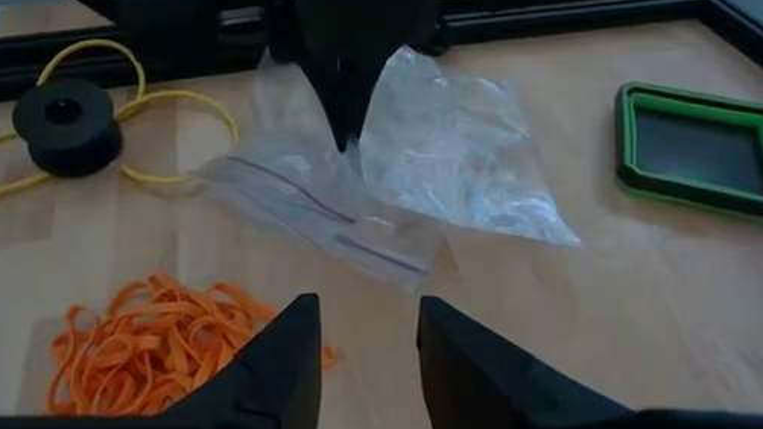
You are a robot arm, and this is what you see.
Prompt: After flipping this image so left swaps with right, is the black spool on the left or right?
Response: Right

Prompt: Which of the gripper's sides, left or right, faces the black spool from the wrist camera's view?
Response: Left

